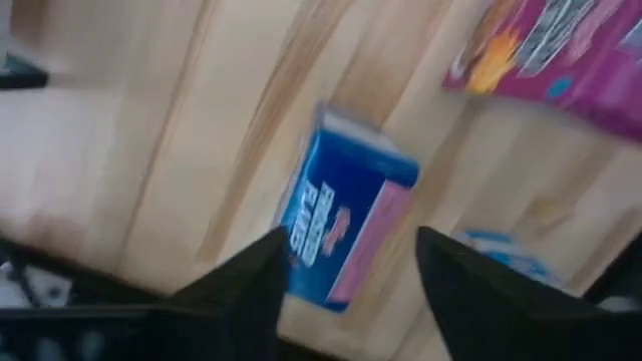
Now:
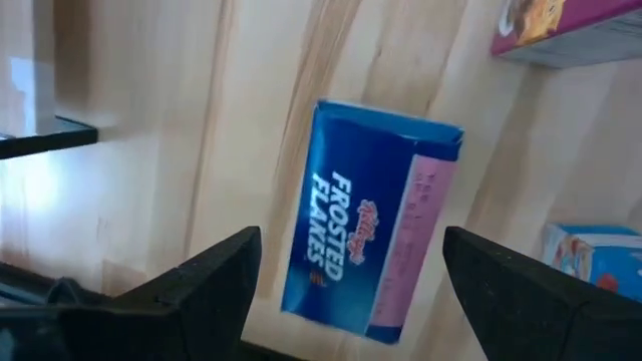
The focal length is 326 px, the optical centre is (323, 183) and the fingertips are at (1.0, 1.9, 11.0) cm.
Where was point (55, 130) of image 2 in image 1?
[5, 68]
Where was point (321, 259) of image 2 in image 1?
[300, 246]
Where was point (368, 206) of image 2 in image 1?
[344, 212]
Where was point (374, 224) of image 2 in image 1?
[346, 226]
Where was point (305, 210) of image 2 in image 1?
[294, 206]
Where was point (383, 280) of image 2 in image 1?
[344, 268]
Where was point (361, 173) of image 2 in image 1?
[343, 188]
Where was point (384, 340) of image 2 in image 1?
[335, 310]
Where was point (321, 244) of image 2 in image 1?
[302, 235]
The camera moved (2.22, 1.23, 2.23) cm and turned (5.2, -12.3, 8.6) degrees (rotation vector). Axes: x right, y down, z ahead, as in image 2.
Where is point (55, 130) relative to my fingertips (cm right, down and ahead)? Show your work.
Same point in image 1: (5, 68)
Lens distortion: small
Corrected for the turn = (5, 68) rotated by (-5.2, 12.3, -8.6) degrees = (115, 151)
Disparity in x = 115 - 55 = 60 px
Pixels from centre = 115 - 323 = -208 px
Depth = (focal length * move right - pixels from centre * move ahead) / disparity = (326 * 2.22 - (-208) * 2.23) / 60 = (723.72 - (-463.84)) / 60 = 1187.56 / 60 = 19.8 cm
Right of the camera: about -16.5 cm
Down from the camera: about -3.3 cm
From the fingertips = (right, down, depth) - fingertips = (-16.5, -3.3, 19.8) - (1.0, 1.9, 11.0) = (-17.5, -5.2, 8.8) cm
Between the fingers? no
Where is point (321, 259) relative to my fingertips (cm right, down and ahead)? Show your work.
Same point in image 1: (300, 246)
Lens distortion: small
Corrected for the turn = (300, 246) rotated by (-5.2, 12.3, -8.6) degrees = (383, 276)
Disparity in x = 383 - 321 = 62 px
Pixels from centre = 383 - 323 = 60 px
Depth = (focal length * move right - pixels from centre * move ahead) / disparity = (326 * 2.22 - 60 * 2.23) / 62 = (723.72 - 133.8) / 62 = 589.92 / 62 = 9.5 cm
Right of the camera = (x - centre x) * depth / focal length = (321 - 323) * 9.5 / 326 = -0.1 cm
Down from the camera = (y - centre y) * depth / focal length = (259 - 183) * 9.5 / 326 = 2.2 cm
From the fingertips = (right, down, depth) - fingertips = (-0.1, 2.2, 9.5) - (1.0, 1.9, 11.0) = (-1.1, 0.3, -1.5) cm
Between the fingers? yes
